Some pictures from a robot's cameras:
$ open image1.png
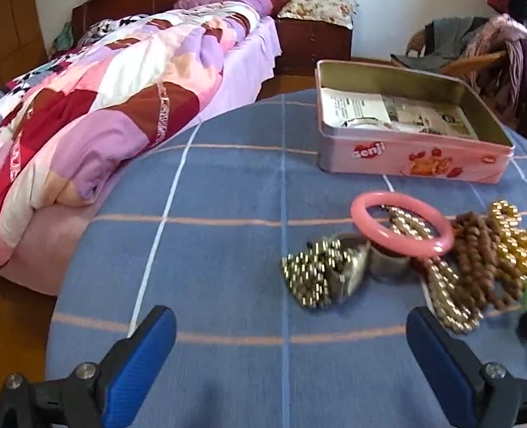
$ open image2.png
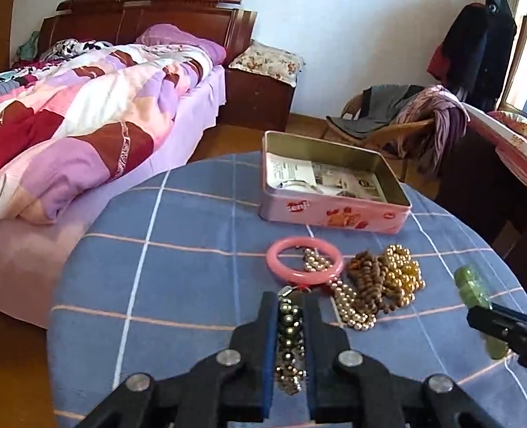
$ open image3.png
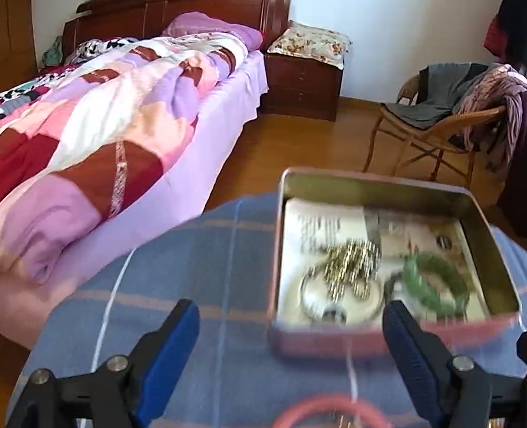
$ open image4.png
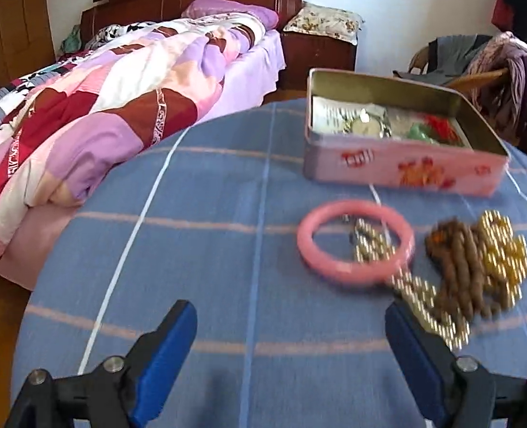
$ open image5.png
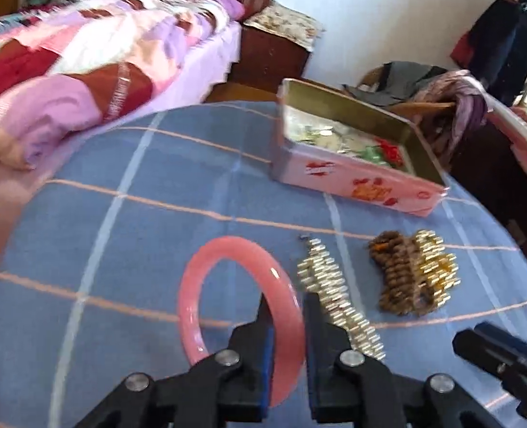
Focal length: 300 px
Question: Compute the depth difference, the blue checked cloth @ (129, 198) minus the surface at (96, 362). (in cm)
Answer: 8.6 cm, approximately.

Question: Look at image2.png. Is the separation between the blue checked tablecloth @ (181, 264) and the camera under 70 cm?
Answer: yes

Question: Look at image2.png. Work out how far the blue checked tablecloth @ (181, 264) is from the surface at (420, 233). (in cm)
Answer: It comes to 32.9 cm.

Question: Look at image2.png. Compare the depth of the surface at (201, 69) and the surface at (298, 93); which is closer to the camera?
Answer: The surface at (201, 69) is closer.

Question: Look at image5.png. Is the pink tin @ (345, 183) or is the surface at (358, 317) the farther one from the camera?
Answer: Looks like the pink tin @ (345, 183).

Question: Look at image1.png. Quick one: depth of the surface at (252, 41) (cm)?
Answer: It's roughly 128.5 cm from the lens.

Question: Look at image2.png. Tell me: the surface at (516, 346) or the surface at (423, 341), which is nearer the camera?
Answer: The surface at (516, 346) is nearer the lens.

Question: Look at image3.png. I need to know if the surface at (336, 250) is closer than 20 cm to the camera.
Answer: no

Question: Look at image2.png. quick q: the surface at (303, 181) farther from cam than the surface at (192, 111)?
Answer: no

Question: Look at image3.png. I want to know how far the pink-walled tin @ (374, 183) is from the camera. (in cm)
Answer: The pink-walled tin @ (374, 183) sits about 26.4 cm away.

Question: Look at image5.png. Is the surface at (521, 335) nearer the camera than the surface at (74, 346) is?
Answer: no

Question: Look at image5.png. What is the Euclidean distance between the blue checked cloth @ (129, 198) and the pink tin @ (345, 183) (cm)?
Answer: About 19.7 cm.

